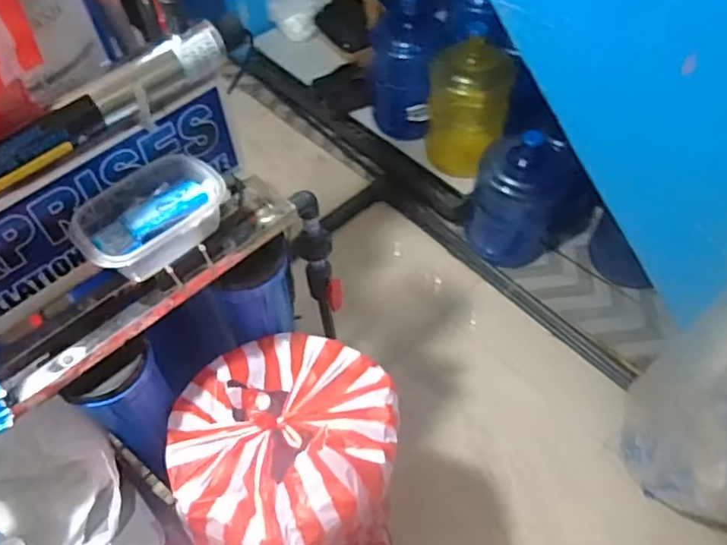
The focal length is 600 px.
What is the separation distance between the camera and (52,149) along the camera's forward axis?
0.637 metres

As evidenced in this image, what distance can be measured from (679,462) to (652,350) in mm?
506

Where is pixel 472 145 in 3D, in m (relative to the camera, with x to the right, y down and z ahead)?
(0.367, -0.431, 2.052)

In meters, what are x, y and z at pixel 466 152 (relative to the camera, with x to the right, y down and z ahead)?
(0.352, -0.408, 2.069)

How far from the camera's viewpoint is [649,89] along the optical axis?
1.249 metres

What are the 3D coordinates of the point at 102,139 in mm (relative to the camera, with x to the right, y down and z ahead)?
(-294, -150, 672)

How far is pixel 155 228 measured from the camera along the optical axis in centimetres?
71.4

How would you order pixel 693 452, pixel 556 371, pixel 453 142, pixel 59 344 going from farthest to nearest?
pixel 453 142
pixel 556 371
pixel 693 452
pixel 59 344

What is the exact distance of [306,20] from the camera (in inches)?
94.13

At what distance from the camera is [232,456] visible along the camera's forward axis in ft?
2.715

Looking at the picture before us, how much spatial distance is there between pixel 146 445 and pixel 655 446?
3.957 feet

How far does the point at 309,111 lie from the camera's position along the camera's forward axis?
2325 mm

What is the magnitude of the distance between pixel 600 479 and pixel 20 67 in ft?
5.091

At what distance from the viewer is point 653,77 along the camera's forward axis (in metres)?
1.226

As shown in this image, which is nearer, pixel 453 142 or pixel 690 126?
pixel 690 126

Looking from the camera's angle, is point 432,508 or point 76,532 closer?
point 76,532

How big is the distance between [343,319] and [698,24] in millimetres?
1355

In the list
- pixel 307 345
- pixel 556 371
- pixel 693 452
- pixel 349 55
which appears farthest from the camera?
pixel 349 55

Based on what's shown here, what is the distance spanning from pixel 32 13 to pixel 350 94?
5.430 ft

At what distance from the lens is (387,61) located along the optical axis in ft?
6.561

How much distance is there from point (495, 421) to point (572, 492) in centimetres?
25.2

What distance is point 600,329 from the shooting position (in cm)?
195.9

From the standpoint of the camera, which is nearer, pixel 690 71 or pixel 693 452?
pixel 690 71
